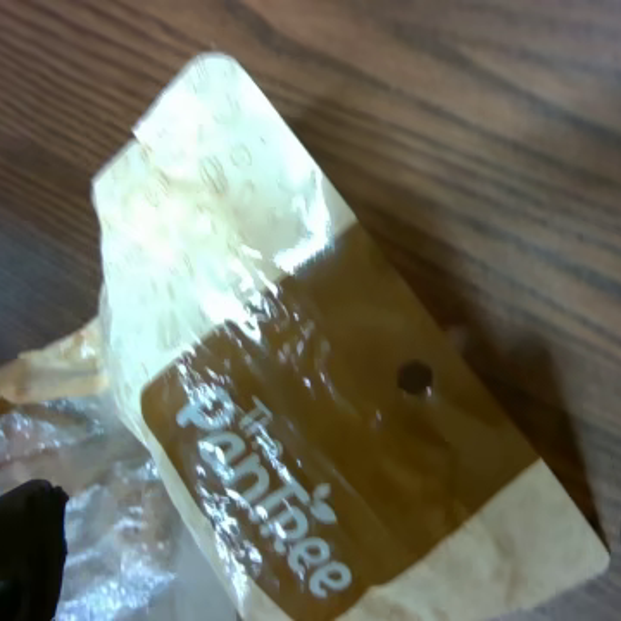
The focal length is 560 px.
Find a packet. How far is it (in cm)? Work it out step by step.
Position in the image: (375, 506)
Endpoints: (168, 490), (417, 301)
Apparent size = sqrt((417 - 168)^2 + (490 - 301)^2) = 313 px
Actual size: about 7.1 cm
Depth = focal length * actual size / apparent size = 560 * 7.1 / 313 = 12.7 cm
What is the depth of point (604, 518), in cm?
14.2
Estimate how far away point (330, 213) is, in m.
0.111
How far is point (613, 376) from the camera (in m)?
0.136
